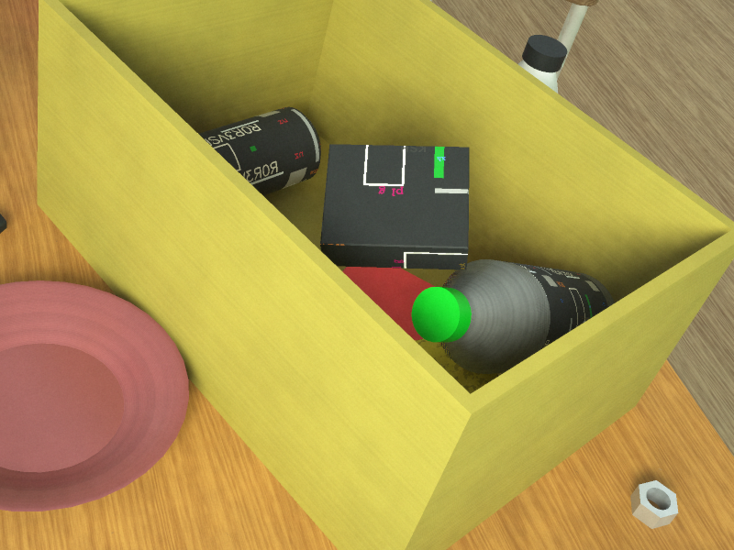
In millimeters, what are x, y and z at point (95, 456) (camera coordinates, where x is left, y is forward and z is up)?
(158, 574, -106)

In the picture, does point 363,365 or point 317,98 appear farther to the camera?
point 317,98

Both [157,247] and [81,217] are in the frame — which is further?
[81,217]

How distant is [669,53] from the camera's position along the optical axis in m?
3.063

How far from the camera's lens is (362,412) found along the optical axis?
50.6 cm

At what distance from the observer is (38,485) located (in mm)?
547

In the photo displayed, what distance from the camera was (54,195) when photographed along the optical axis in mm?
693

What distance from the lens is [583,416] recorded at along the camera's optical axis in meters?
0.613

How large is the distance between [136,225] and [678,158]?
7.374 ft

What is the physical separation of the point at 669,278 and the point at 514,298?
8.7 centimetres

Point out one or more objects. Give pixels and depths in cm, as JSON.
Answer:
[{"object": "box", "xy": [396, 206], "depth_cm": 56.6}]

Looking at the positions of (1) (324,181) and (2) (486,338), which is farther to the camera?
(1) (324,181)

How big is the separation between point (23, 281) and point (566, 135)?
0.371m

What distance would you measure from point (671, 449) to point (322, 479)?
27.4 centimetres

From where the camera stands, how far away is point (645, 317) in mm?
555

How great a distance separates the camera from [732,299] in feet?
7.329

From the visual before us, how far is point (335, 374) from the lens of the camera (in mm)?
512

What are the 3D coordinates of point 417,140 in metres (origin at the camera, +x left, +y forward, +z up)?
(-0.039, 0.773, 0.105)
